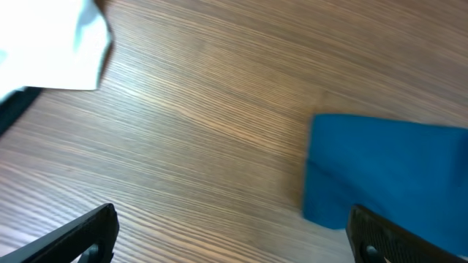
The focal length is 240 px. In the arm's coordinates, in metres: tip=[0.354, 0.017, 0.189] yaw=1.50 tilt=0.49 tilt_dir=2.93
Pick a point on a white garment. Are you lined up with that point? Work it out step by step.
White garment: pixel (54, 30)
Where the gripper would land: (221, 163)
Offset right in the picture ≈ -0.177 m
Offset up in the picture ≈ 0.142 m
Picture right, in the arm's axes = (cos(yaw), sin(yaw)) = (cos(1.50), sin(1.50)) = (0.071, 0.997)
Picture up, in the arm's axes = (-sin(yaw), cos(yaw)) = (-0.997, 0.071)
Move = offset right · picture right + offset up · picture up = -0.177 · (0.071, 0.997) + 0.142 · (-0.997, 0.071) = (-0.154, -0.166) m
Goal = tip + move = (0.354, 0.017) + (-0.154, -0.166) = (0.200, -0.149) m
Distance to move = √((-0.154)² + (-0.166)²) = 0.226 m
Lined up (within 0.02 m)? 0.226 ≥ 0.02, so no
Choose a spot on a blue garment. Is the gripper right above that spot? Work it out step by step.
Blue garment: pixel (385, 164)
Where the gripper would land: (221, 163)
Offset right in the picture ≈ 0.218 m
Offset up in the picture ≈ -0.001 m
Picture right, in the arm's axes = (cos(yaw), sin(yaw)) = (cos(1.50), sin(1.50)) = (0.071, 0.997)
Picture up, in the arm's axes = (-sin(yaw), cos(yaw)) = (-0.997, 0.071)
Move = offset right · picture right + offset up · picture up = 0.218 · (0.071, 0.997) + (-0.001) · (-0.997, 0.071) = (0.016, 0.217) m
Goal = tip + move = (0.354, 0.017) + (0.016, 0.217) = (0.370, 0.234) m
Distance to move = √(0.016² + 0.217²) = 0.218 m
Lined up (within 0.02 m)? 0.218 ≥ 0.02, so no
